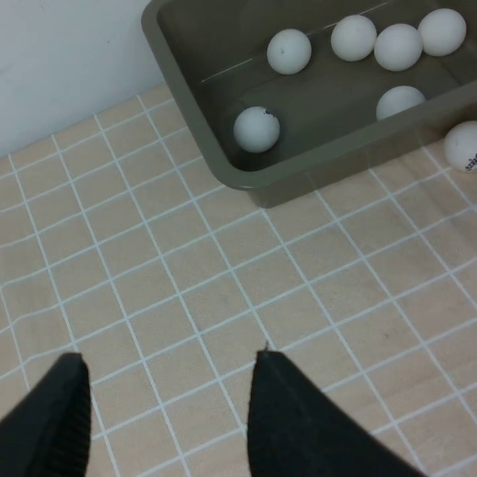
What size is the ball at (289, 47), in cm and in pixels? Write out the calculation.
True size ≈ 4.0 cm
Edges: (289, 29), (289, 74)
Size in pixels = 74 − 29 = 45 px
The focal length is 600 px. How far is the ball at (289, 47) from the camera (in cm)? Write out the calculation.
Depth = focal length × true size ÷ size in pixels = 600 × 4.0 ÷ 45 = 53.3 cm
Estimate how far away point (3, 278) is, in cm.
53.8
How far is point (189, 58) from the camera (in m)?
0.571
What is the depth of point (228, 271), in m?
0.494
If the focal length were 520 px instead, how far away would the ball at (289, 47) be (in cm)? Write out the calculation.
Depth = focal length × true size ÷ size in pixels = 520 × 4.0 ÷ 45 = 46.2 cm
